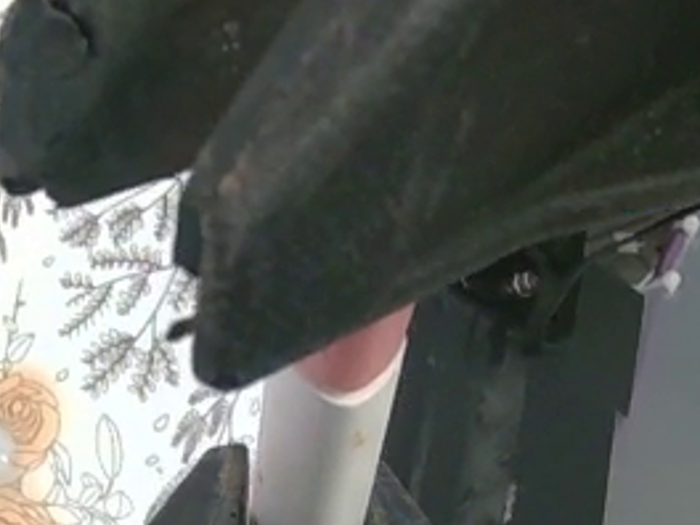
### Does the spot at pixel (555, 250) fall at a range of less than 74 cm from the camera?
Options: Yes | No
Yes

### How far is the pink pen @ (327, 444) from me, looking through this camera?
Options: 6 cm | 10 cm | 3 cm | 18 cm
10 cm

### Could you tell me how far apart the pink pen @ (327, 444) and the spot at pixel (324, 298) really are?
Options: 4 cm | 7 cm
4 cm

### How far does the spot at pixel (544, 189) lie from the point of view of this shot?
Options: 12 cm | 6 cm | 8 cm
8 cm

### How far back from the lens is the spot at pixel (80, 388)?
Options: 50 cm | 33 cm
33 cm

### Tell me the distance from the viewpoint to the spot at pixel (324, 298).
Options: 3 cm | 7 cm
7 cm

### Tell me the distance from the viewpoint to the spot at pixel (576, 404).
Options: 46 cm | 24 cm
46 cm

